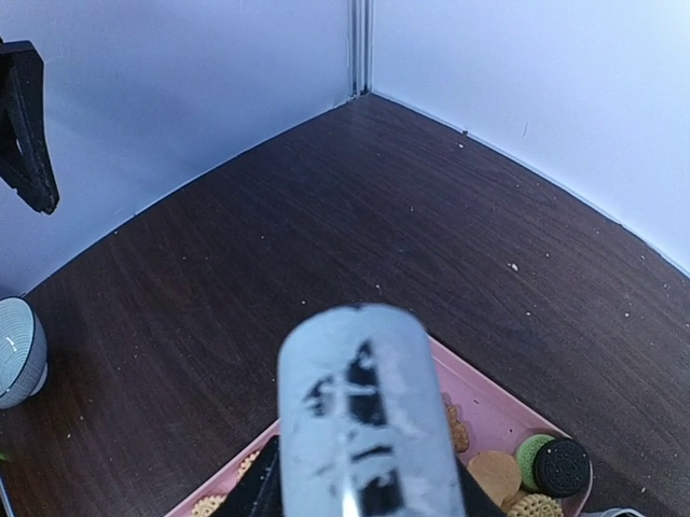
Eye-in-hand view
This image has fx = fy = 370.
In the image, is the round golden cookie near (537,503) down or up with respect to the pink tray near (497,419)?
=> Down
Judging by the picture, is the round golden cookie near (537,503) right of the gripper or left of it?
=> Right
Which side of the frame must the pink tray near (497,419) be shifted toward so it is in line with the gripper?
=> Left
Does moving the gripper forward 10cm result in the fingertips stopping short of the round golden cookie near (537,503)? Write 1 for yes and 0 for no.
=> 0
